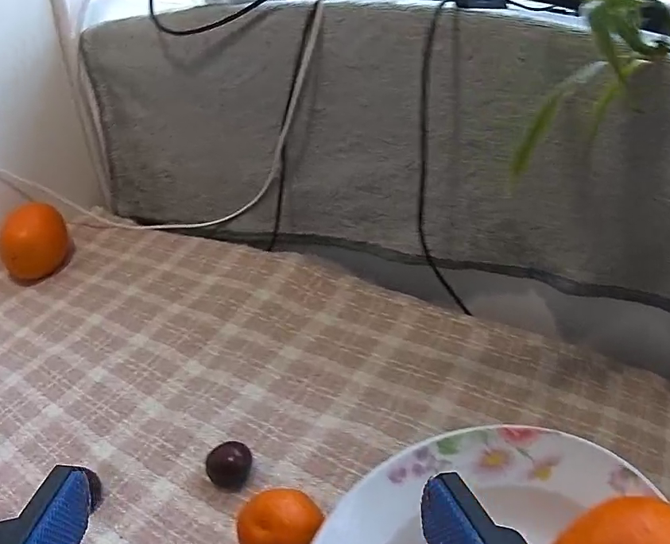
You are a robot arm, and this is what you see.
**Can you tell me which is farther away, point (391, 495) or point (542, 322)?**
Of point (391, 495) and point (542, 322), the one farther from the camera is point (542, 322).

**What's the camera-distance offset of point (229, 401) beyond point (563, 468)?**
Measured from the camera, point (229, 401) sits behind point (563, 468) by 6.9 cm.

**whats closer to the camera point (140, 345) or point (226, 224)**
The nearer to the camera, of point (140, 345) and point (226, 224), is point (140, 345).

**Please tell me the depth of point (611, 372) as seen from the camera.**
The distance between the camera and point (611, 372) comes out to 28.0 cm.

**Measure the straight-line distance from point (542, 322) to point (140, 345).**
The real-world distance between point (542, 322) and point (140, 345) is approximately 28.1 cm.

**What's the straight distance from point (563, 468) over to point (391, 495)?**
The direct distance between point (563, 468) and point (391, 495) works out to 8.4 cm.

